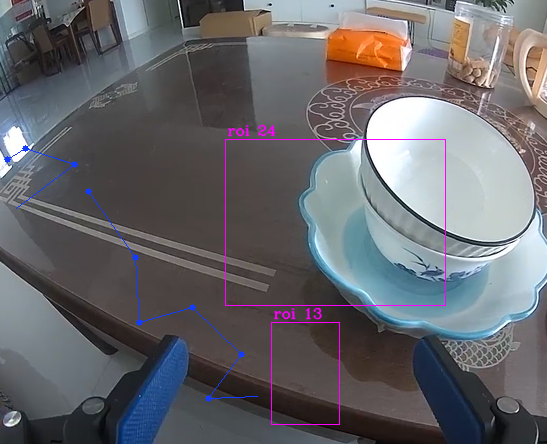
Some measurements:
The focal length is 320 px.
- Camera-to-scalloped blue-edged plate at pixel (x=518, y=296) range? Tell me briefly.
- 5.8 inches.
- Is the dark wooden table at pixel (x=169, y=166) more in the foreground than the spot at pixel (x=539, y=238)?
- no
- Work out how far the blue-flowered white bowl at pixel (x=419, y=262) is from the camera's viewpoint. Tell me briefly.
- 6.4 inches, roughly.
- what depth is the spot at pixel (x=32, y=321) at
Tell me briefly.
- About 35.3 inches from the camera.
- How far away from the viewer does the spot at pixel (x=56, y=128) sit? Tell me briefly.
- It's 19.1 inches away.
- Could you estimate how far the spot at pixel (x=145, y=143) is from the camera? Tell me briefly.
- It's roughly 14.9 inches from the lens.
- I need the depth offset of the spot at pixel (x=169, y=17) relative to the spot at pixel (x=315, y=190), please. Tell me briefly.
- It's 140.6 inches deeper.
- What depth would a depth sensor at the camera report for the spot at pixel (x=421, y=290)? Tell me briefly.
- Close to 7.5 inches.
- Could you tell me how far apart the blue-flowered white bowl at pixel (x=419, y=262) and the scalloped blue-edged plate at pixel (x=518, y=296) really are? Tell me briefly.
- ~2.8 inches
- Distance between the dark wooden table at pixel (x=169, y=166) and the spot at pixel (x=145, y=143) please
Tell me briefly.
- Straight line: 3.0 inches.
